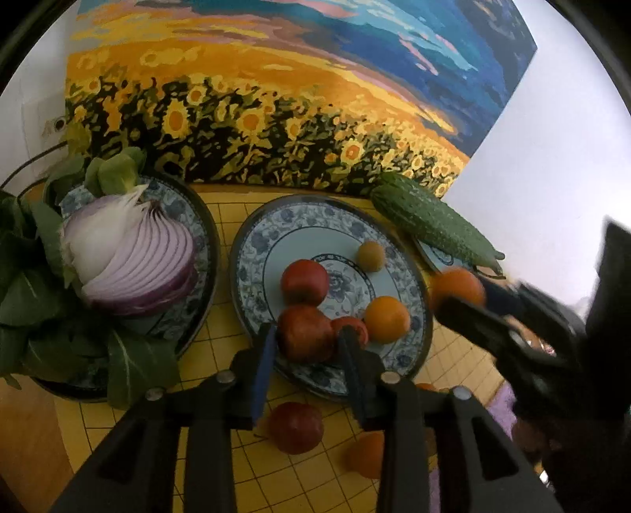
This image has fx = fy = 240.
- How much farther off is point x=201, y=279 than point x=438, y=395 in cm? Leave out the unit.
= 7.0
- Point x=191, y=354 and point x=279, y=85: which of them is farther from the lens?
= point x=279, y=85
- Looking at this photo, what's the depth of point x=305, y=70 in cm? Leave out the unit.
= 14.4
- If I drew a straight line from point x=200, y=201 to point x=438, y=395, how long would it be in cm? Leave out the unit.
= 18.2
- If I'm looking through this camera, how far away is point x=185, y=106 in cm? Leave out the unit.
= 13.7
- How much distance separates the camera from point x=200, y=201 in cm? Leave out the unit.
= 16.0
